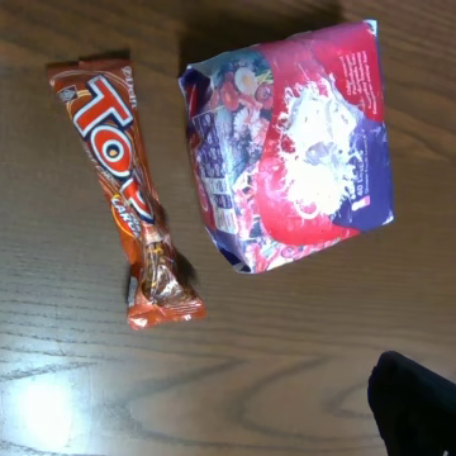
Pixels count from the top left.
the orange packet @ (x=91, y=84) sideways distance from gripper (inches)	2 to the left
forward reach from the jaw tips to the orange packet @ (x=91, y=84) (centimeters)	18
